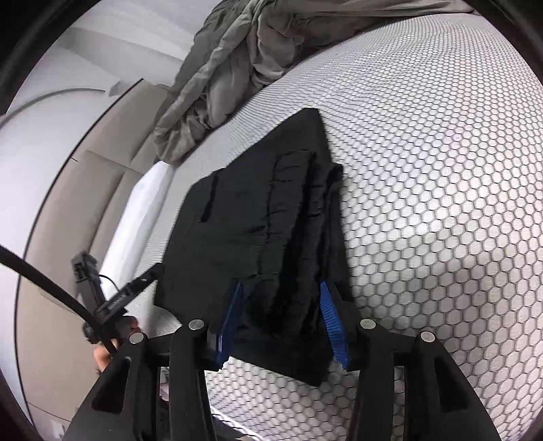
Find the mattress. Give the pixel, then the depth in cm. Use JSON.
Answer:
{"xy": [441, 204], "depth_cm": 12.0}

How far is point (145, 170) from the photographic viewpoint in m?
1.15

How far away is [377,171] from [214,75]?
1.906 ft

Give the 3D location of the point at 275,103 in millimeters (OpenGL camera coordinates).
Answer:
(-5, 304, -426)

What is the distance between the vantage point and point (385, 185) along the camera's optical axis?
161mm

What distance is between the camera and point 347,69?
0.937ft

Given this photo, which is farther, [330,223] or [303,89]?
[303,89]

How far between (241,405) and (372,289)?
175 mm

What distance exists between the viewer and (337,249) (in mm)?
164

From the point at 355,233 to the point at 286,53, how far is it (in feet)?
2.00

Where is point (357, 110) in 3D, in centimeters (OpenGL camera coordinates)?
(10.3, 15.9, -22.3)

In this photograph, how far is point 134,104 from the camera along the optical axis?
3.787ft

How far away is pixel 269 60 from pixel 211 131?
349 mm

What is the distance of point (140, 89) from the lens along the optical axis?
3.961 feet

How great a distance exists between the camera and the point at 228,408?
0.17 m

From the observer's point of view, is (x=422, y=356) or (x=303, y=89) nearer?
(x=422, y=356)

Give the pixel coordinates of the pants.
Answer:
[272, 221]

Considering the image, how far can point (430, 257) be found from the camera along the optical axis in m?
0.12

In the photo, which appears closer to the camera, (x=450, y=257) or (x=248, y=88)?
(x=450, y=257)
